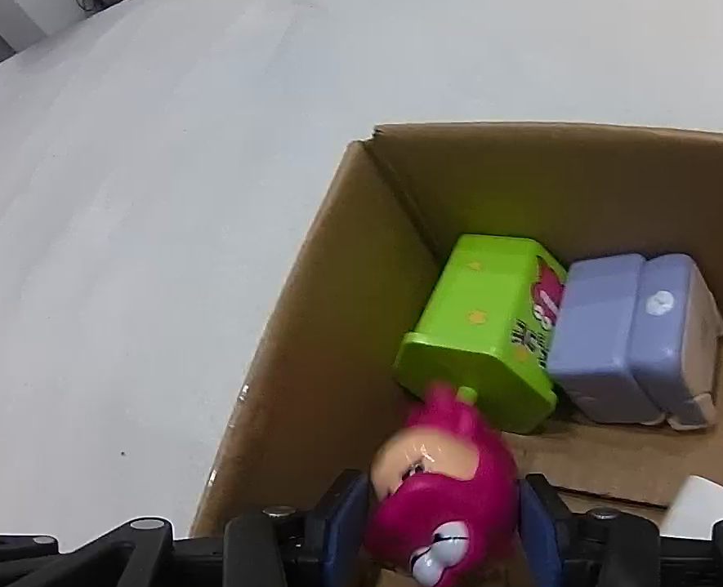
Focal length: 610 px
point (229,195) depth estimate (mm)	397
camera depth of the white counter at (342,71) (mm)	419
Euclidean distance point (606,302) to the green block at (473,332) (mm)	43
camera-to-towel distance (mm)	Not in frame.
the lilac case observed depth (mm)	169
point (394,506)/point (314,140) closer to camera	point (394,506)
